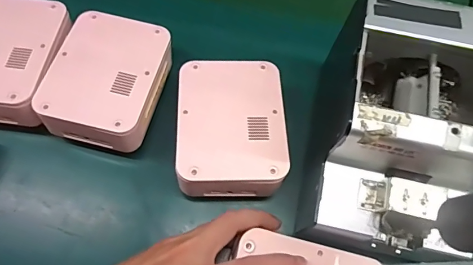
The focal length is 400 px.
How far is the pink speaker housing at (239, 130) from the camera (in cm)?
38.0
